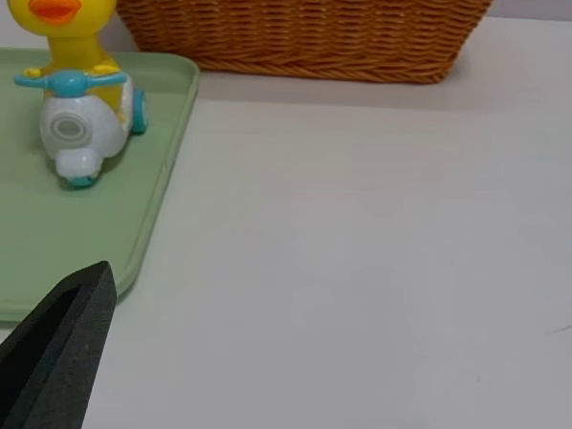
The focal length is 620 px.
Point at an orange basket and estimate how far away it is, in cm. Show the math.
Location: (369, 20)
Edges: (124, 21), (478, 21)
Size in pixels = 478 - 124 = 354 px
Actual size ~ 23.9 cm
Distance = focal length * actual size / size in pixels = 620 * 23.9 / 354 = 41.9 cm
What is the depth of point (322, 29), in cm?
41.4
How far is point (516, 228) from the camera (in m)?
0.32
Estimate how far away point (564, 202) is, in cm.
34.1
